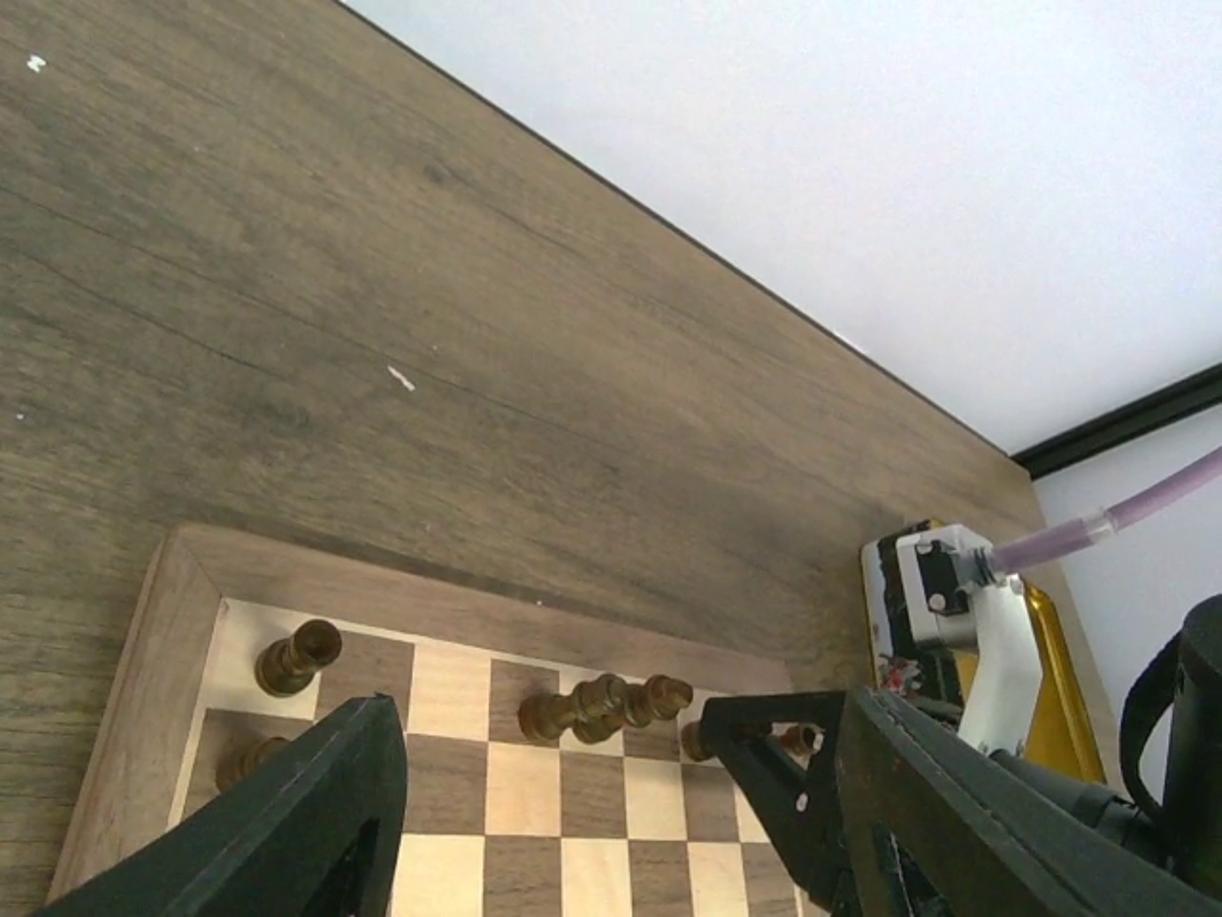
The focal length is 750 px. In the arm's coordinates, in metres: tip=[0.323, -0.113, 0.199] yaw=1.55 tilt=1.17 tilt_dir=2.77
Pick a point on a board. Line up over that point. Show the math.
Board: at (621, 826)
Where the gripper would land: (214, 875)
Gap right in the picture ≈ 0.132 m
Gap up in the picture ≈ 0.024 m
Picture right, in the arm's axes = (cos(yaw), sin(yaw)) = (cos(1.55), sin(1.55)) = (0.021, 1.000)
Picture up, in the arm's axes = (-sin(yaw), cos(yaw)) = (-1.000, 0.021)
Move = gap right × picture right + gap up × picture up = 0.132 × (0.021, 1.000) + 0.024 × (-1.000, 0.021) = (-0.021, 0.133) m
Target = tip + move = (0.323, -0.113) + (-0.021, 0.133) = (0.302, 0.020) m
Distance to move = √((-0.021)² + 0.133²) = 0.135 m
Lined up to begin with (within 0.02 m)? 0.135 ≥ 0.02, so no
